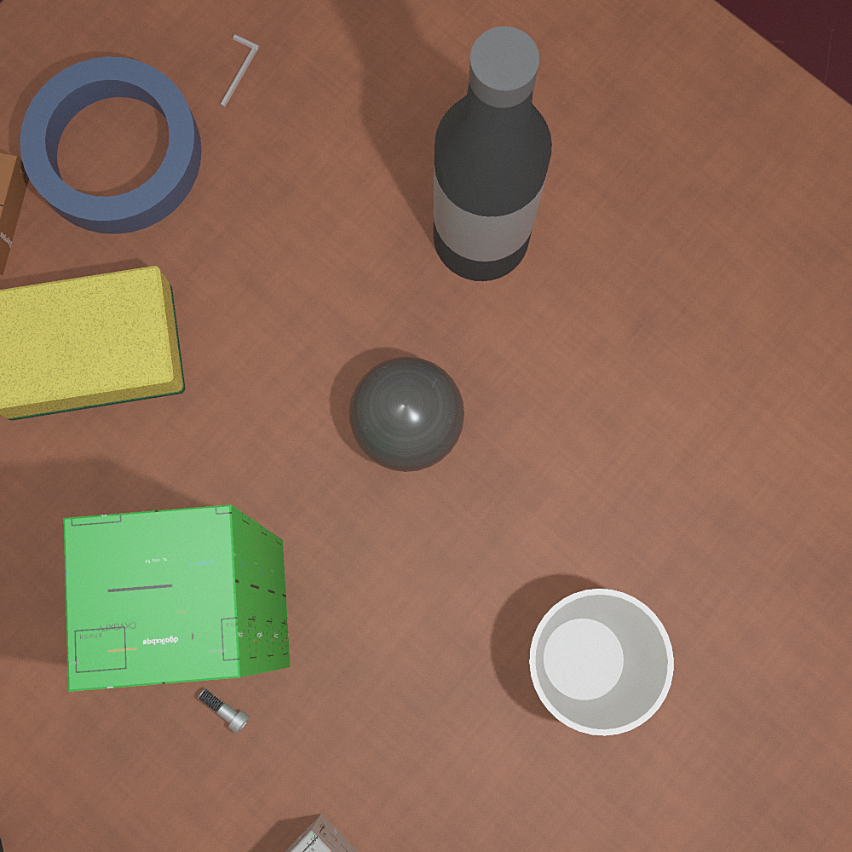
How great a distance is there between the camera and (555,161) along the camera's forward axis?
0.755 m

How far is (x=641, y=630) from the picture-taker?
2.144 ft

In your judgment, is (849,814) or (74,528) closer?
(74,528)

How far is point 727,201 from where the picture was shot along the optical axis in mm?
751

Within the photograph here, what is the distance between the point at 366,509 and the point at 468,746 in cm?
15.0

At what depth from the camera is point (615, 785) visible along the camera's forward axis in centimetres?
68.9

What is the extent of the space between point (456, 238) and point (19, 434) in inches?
11.40

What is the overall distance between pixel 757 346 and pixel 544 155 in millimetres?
214

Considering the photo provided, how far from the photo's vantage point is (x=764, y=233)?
747 mm

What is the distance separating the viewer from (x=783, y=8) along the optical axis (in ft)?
5.452

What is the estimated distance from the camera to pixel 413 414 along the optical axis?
66.0 cm

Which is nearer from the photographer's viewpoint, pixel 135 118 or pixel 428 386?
pixel 428 386

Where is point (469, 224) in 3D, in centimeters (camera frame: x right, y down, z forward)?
(2.3, -10.9, 64.6)

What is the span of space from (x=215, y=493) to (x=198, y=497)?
0.034 feet

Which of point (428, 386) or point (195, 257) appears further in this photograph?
point (195, 257)

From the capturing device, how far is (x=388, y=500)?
0.718 m

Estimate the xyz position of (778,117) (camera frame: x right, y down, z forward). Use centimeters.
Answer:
(22.4, -19.6, 76.0)

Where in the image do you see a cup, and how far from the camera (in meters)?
(601, 662), 0.697 meters
